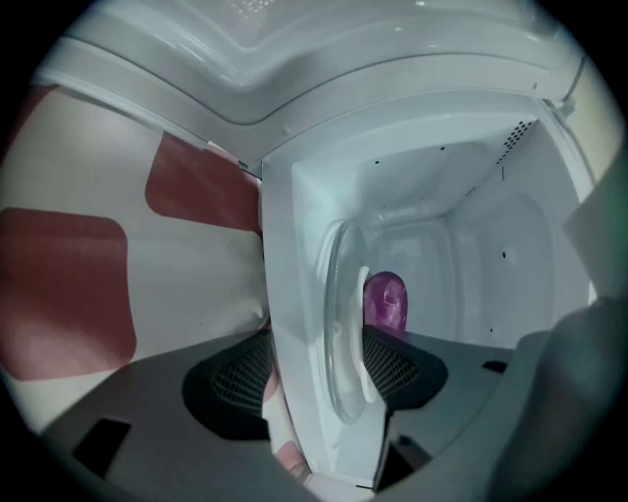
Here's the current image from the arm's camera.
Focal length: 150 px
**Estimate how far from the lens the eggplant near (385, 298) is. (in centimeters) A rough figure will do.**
Looks like 12 cm.

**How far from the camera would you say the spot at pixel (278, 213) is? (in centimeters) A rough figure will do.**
9 cm.

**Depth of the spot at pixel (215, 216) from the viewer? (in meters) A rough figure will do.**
That's 0.08 m.

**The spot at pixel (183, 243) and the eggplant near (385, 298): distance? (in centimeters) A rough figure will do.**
I get 15 cm.

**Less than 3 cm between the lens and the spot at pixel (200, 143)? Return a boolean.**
False

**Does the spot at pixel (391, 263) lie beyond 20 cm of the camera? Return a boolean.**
True

